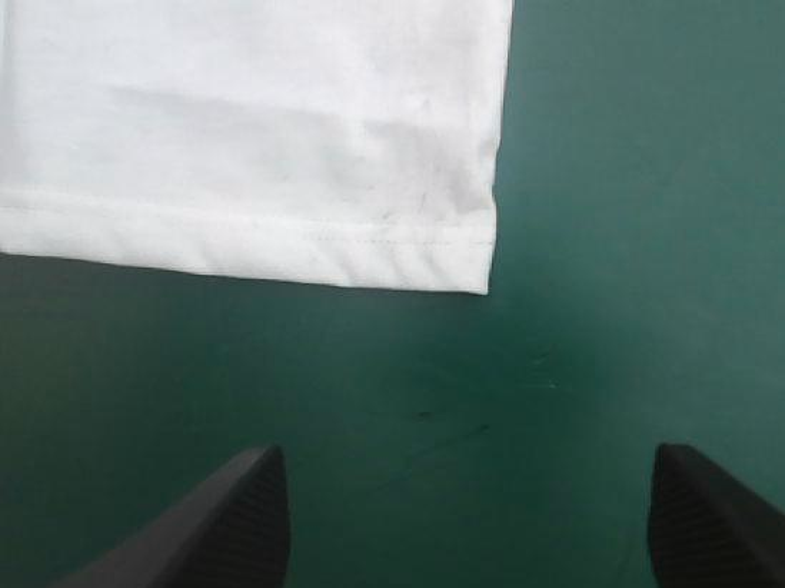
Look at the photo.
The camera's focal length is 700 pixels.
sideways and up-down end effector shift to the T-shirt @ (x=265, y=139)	6.1 centimeters to the left, 4.5 centimeters up
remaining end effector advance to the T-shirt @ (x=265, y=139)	12.0 centimeters
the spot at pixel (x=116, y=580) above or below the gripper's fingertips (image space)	below
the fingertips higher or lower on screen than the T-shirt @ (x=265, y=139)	lower
